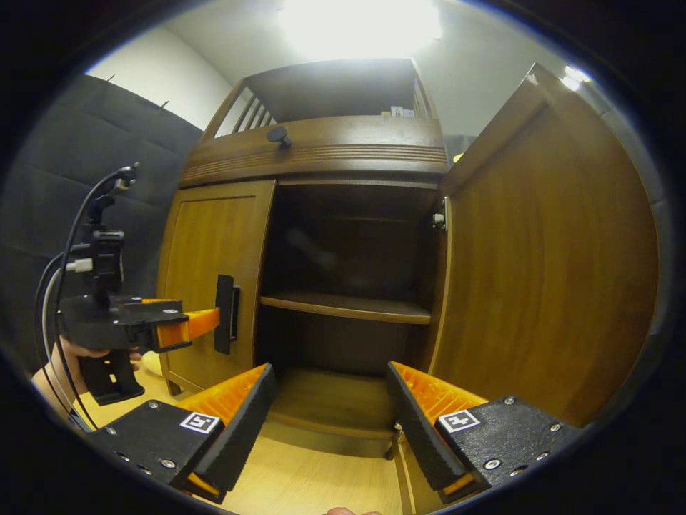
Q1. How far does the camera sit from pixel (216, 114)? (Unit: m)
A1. 0.462

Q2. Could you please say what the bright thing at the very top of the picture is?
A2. A ceiling light

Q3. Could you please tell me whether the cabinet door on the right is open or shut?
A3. Open

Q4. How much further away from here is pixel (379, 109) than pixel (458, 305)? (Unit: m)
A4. 0.426

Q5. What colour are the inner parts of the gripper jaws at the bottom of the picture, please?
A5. Orange and black

